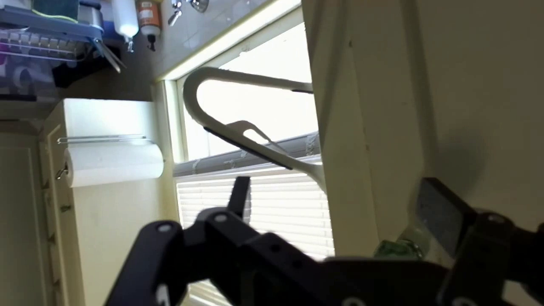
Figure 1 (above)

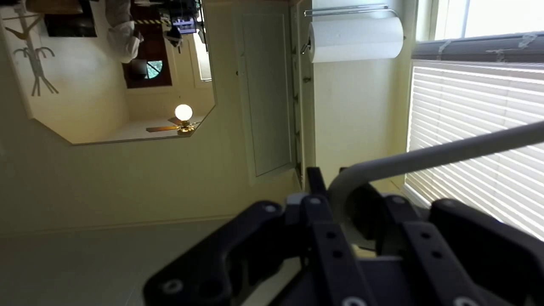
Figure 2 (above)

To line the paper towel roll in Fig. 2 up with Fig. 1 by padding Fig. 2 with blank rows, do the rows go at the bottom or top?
top
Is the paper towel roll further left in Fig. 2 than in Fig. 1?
no
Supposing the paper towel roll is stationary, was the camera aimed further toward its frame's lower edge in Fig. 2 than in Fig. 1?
yes
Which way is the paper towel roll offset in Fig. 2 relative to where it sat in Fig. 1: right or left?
right
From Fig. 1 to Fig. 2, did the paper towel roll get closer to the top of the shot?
yes
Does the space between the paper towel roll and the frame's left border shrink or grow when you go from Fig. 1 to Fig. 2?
grow
